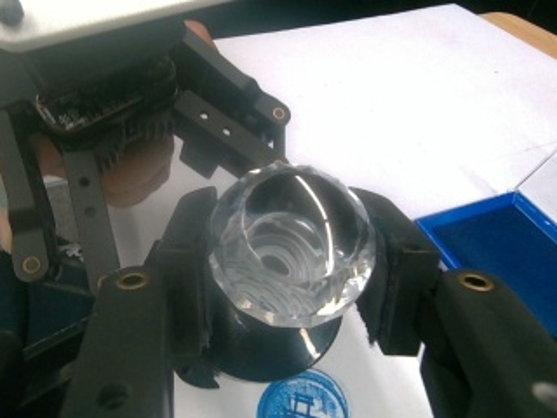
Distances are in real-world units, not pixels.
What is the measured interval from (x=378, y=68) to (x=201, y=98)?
1.017 ft

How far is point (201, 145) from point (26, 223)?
0.221ft

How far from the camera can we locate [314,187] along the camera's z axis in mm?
78

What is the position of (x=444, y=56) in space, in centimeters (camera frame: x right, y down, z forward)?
(18.3, -16.9, 43.1)

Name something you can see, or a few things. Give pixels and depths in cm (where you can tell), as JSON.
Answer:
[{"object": "blue case", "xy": [524, 253], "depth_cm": 23.7}, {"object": "clear faceted handle", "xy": [288, 249]}]

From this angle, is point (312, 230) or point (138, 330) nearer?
point (138, 330)

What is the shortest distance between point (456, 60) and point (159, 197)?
1.176ft

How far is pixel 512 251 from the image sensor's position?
23.8 centimetres

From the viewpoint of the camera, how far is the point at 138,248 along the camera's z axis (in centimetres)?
24.0

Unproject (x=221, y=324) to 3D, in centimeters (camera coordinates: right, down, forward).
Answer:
(-1.3, 2.6, 8.3)

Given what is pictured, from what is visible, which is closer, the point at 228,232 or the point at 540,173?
the point at 228,232

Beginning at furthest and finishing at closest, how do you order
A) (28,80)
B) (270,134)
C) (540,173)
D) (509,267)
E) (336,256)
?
(540,173)
(509,267)
(270,134)
(28,80)
(336,256)

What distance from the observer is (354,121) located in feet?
1.126

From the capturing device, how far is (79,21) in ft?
0.243

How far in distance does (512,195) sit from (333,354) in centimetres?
16.8

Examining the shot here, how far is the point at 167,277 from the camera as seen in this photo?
2.71 inches

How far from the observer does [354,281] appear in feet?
0.245

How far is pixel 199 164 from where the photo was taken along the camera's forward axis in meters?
0.164
